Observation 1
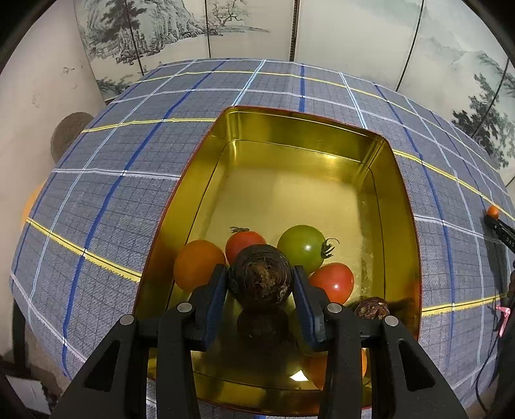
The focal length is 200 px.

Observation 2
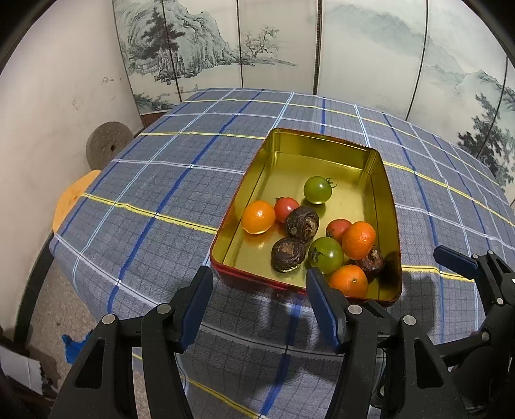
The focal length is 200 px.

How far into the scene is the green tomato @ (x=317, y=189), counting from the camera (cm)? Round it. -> 23 cm or so.
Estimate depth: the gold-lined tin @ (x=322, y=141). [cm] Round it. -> Approximately 28 cm.
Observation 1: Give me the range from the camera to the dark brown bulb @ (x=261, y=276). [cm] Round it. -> The depth is 10 cm.
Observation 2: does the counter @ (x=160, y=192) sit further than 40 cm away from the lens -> No
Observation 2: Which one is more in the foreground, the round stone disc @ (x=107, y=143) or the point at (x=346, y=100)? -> The point at (x=346, y=100) is in front.
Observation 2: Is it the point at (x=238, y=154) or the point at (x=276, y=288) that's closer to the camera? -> That would be the point at (x=276, y=288).
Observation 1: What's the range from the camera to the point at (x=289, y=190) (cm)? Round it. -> Roughly 19 cm.
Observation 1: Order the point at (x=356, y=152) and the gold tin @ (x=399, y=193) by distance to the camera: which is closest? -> It's the gold tin @ (x=399, y=193).
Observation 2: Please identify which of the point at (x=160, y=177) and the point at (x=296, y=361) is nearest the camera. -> The point at (x=296, y=361) is nearer.
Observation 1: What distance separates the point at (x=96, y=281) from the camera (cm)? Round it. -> Somewhere near 14 cm.
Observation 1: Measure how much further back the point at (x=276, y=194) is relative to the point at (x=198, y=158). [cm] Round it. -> That's about 3 cm.
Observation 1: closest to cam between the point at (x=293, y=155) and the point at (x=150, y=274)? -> The point at (x=150, y=274) is nearer the lens.
